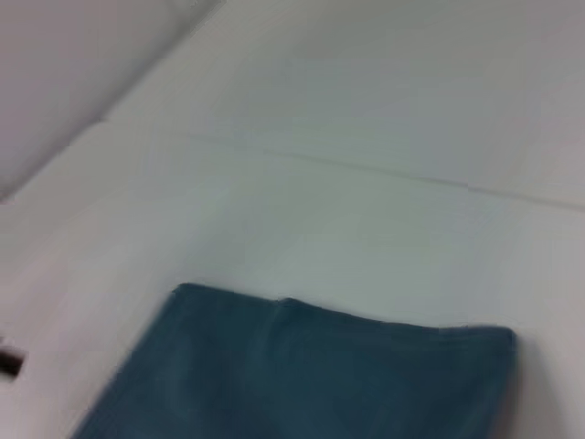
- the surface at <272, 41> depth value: 0.725 m
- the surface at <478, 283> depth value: 0.368 m
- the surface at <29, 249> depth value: 0.635 m
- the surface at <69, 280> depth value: 0.563 m
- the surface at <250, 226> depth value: 0.501 m
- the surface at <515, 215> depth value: 0.393 m
